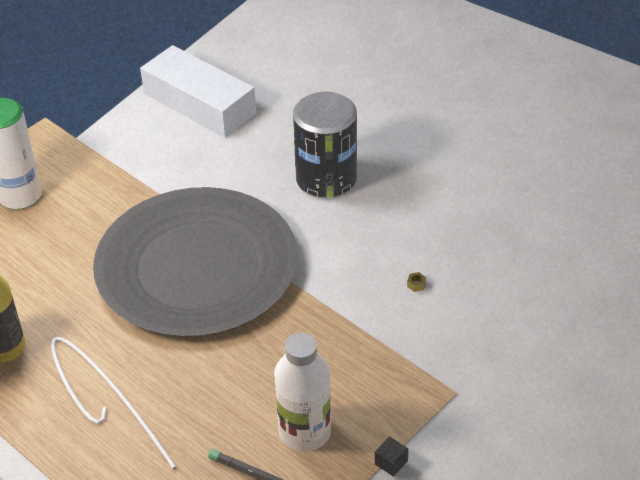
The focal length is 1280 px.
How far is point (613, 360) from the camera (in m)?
1.356
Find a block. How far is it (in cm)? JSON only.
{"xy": [199, 91], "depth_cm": 161.2}
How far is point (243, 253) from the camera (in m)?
1.468
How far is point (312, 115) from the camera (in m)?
1.474
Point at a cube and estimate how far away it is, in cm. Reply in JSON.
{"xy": [391, 456], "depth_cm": 124.6}
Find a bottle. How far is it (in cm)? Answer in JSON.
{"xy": [303, 395], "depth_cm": 121.5}
